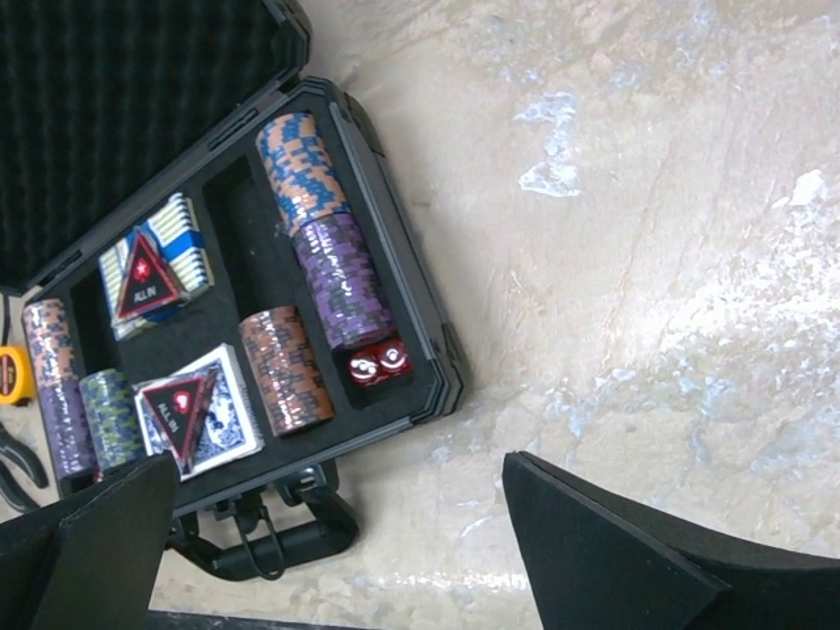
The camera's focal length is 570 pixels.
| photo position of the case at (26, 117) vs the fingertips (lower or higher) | higher |
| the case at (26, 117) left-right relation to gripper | left |
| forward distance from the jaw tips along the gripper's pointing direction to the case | 30 centimetres |
